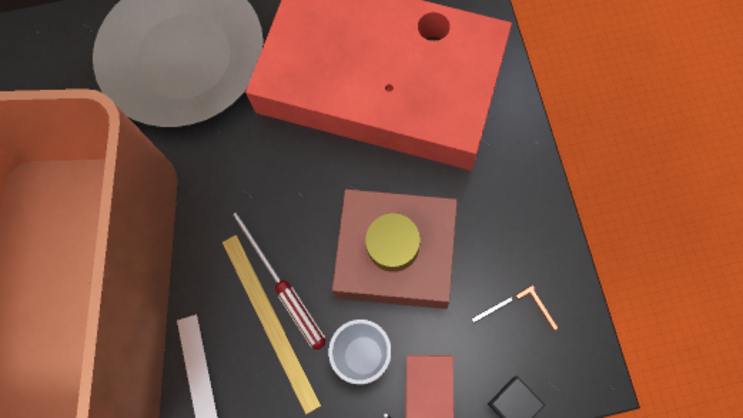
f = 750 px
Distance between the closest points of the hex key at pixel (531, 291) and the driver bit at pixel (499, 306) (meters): 0.005
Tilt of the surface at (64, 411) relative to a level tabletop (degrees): 0
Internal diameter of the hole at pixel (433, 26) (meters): 0.031
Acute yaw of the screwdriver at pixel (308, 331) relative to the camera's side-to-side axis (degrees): 55
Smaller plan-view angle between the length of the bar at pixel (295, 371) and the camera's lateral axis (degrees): 61
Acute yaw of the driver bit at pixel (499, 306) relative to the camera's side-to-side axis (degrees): 28
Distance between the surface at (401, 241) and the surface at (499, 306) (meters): 0.116
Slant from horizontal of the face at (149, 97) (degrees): 25
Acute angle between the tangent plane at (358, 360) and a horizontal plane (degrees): 0
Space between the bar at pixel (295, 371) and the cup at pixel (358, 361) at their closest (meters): 0.031
